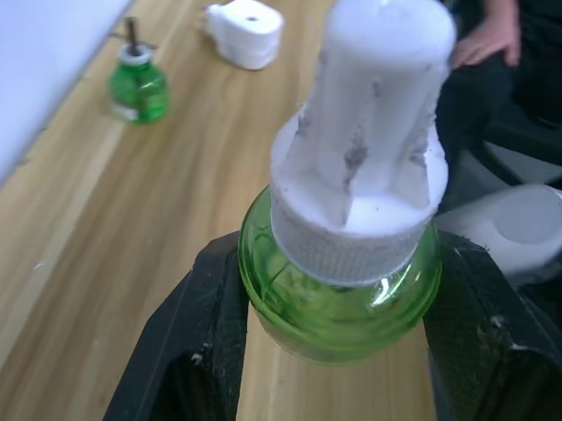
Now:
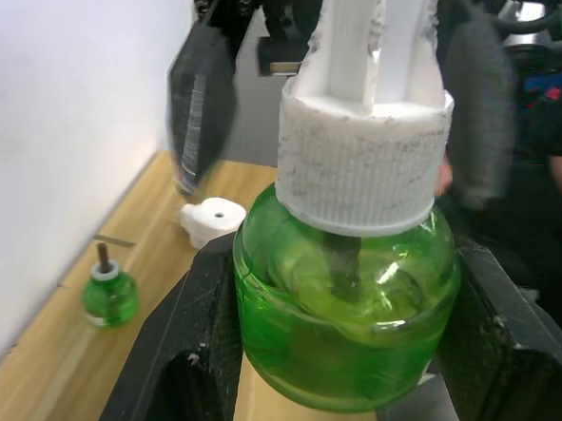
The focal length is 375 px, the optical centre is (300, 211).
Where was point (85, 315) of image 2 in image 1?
[113, 106]
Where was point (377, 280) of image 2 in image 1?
moved
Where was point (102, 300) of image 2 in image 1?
[131, 90]
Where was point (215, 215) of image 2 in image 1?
[247, 18]
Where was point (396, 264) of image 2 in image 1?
moved
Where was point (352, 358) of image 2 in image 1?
moved
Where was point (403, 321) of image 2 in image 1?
moved
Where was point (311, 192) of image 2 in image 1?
moved
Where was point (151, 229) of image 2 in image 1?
[173, 33]
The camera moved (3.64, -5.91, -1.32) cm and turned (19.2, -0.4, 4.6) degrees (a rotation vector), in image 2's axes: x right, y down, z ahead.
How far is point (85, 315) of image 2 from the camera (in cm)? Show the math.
Same point in image 1: (113, 106)
Lens distortion: small
Corrected for the turn = (113, 106) rotated by (-19.2, 0.4, -4.6) degrees = (119, 249)
Disparity in y = 249 - 315 = -66 px
Pixels from centre = 249 - 211 = 38 px
Depth = (focal length * move down - pixels from centre * move ahead) / disparity = (375 * (-5.91) - 38 * (-1.32)) / (-66) = (-2216.25 - (-50.16)) / (-66) = -2166.09 / (-66) = 32.8 cm
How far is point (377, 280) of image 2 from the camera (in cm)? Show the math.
Same point in image 1: it moved, so can't triangulate
Estimated depth ~ 6.3 cm
